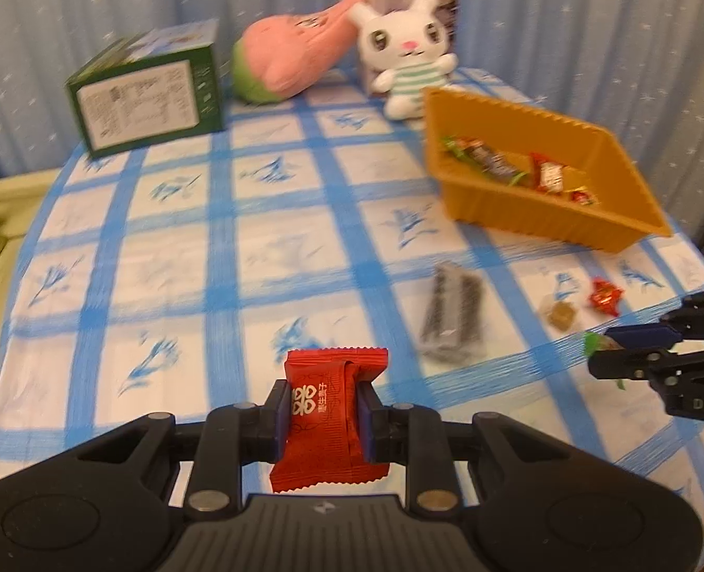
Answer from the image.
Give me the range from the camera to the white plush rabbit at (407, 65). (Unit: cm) Around 46.0 centimetres
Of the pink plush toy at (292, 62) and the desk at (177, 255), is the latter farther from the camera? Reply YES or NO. NO
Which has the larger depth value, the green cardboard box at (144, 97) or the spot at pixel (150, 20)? The spot at pixel (150, 20)
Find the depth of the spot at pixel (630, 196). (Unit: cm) Around 36.2 centimetres
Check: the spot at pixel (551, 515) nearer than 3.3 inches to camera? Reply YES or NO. YES
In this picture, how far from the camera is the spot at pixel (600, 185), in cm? Around 42.1 centimetres
